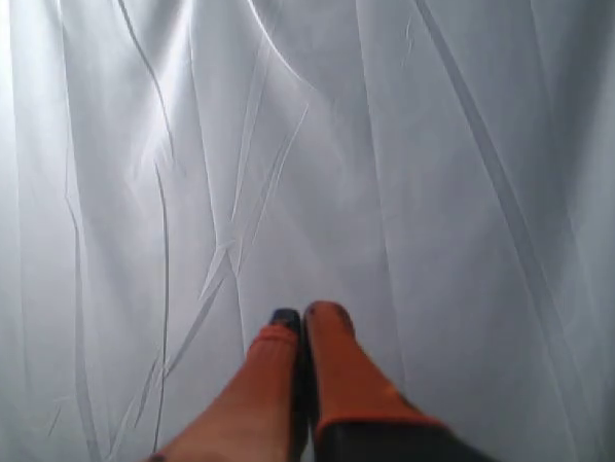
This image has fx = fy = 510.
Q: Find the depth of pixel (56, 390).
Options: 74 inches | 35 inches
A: 35 inches
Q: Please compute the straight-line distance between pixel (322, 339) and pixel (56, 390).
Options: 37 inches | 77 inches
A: 37 inches
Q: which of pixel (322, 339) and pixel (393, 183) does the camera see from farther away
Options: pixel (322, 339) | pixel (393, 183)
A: pixel (393, 183)
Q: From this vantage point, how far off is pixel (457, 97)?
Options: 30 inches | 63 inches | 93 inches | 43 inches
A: 30 inches
